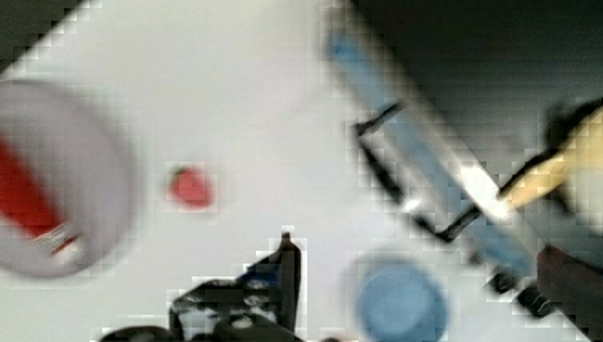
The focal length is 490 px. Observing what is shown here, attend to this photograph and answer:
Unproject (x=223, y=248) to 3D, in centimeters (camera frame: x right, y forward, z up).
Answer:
(-9.2, 58.6, -9.1)

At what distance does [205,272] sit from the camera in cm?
58.1

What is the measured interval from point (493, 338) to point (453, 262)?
3.87 inches

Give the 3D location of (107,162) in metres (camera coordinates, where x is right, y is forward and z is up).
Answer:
(-0.215, 0.560, 0.010)

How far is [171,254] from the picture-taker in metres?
0.579

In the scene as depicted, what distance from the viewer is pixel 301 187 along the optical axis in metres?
0.589

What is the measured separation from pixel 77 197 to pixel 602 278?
1.758ft

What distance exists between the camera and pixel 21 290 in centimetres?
58.0

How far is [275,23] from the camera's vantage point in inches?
22.93

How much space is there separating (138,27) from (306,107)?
0.208 m

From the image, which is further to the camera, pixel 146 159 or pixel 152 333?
pixel 146 159

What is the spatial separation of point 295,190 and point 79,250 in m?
0.248

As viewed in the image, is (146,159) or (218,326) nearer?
(218,326)

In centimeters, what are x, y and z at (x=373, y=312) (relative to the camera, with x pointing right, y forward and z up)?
(8.4, 57.5, -16.5)

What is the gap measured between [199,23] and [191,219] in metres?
0.226

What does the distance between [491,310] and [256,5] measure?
1.477 feet

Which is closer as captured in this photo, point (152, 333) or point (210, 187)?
point (152, 333)

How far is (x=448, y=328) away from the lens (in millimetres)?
575

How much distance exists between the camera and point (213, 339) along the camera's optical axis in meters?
0.104

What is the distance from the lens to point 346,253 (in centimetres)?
58.7

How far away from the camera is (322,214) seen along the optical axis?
588 millimetres
